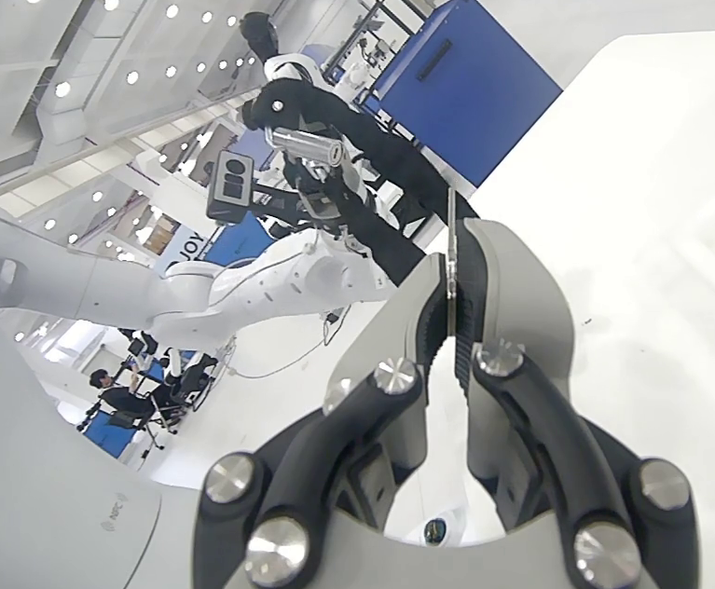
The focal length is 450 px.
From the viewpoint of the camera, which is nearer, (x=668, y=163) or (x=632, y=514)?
(x=632, y=514)

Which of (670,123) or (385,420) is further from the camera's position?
(670,123)

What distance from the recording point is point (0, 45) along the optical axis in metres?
3.972

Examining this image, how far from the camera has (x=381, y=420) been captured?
0.083 metres

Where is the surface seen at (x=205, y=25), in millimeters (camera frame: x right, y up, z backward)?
(-1985, 3556, -5899)

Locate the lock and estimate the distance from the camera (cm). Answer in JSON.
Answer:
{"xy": [302, 146], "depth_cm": 32.6}

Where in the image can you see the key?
(451, 225)

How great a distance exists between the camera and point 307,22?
18.549 ft

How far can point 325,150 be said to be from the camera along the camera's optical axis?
0.325 metres

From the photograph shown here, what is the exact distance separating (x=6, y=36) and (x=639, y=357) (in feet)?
17.600

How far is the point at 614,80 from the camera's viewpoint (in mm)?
613

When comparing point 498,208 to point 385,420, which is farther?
point 498,208

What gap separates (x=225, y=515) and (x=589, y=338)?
425 millimetres

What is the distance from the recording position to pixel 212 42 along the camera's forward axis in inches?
236.84

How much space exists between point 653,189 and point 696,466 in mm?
302

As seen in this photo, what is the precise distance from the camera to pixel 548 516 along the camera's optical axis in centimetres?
6.4

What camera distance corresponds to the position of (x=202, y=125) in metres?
6.099

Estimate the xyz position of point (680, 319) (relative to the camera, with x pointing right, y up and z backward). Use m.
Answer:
(0.276, -0.023, -0.342)

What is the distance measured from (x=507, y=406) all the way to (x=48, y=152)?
6.530 m
